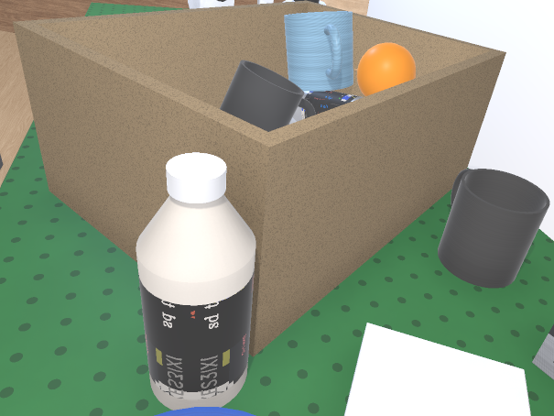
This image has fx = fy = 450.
What's the camera-distance offset of the box near (433, 409) beyond the bottle near (196, 288), in cm? Format: JSON
Answer:
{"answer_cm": 4.0}
How far is the mug near (488, 229) from where the picture was taken, in cm? Format: JSON
Answer:
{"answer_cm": 38.3}
Depth estimate for pixel (168, 249), please. I need it in cm. Format: JSON
Answer:
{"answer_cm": 23.5}
Taking depth into account, what's the distance between the box near (433, 409) and the mug near (488, 229), in cm? Format: JSON
Answer:
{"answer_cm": 17.4}
